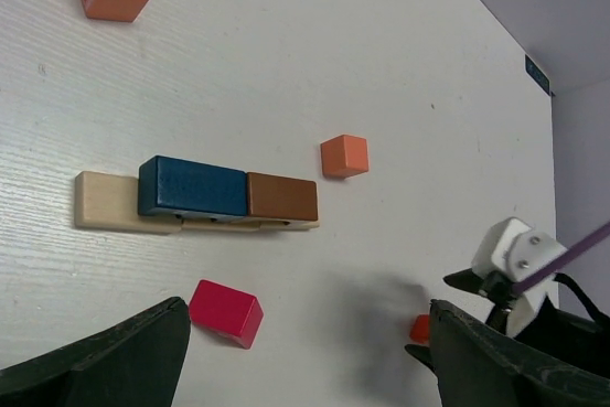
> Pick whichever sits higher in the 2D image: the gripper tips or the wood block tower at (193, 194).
In the 2D image, the wood block tower at (193, 194) appears higher than the gripper tips.
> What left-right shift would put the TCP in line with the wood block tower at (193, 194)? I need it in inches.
Maybe 2.8 in left.
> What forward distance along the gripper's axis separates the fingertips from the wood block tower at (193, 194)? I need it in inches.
It's 4.2 in.
